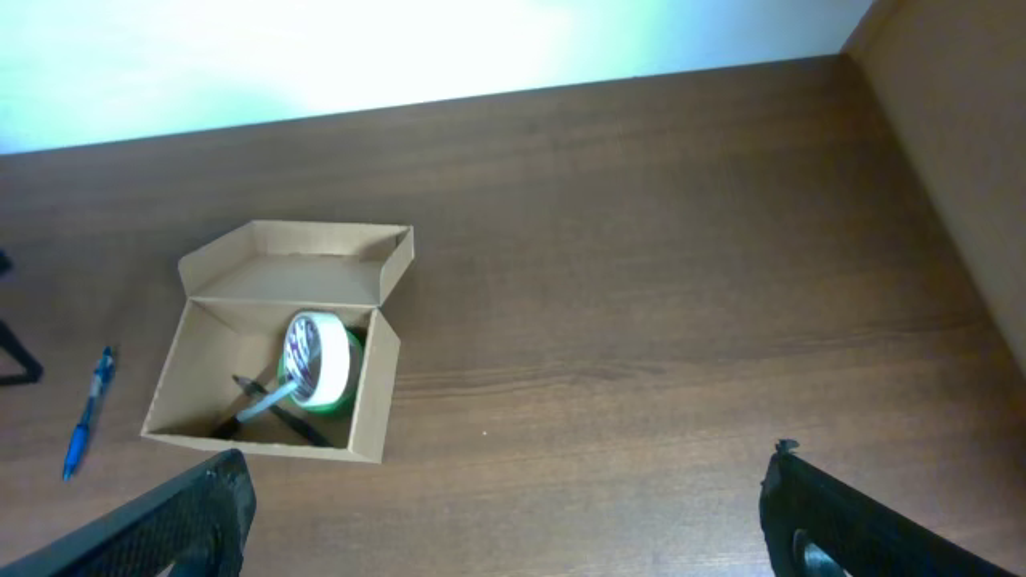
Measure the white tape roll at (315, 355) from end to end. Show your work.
Real size ~ 8.6 cm
Edge pixels: (317, 313), (317, 406)
Size in the image = 406 - 313 = 93 px
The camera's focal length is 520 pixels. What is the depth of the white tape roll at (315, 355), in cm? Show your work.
Depth = focal length * real size / size in the image = 520 * 8.6 / 93 = 48.1 cm
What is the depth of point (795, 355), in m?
0.566
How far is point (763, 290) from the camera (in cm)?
59.9
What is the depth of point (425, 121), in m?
0.721
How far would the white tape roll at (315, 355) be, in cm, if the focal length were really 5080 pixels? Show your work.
Depth = focal length * real size / size in the image = 5080 * 8.6 / 93 = 469.8 cm
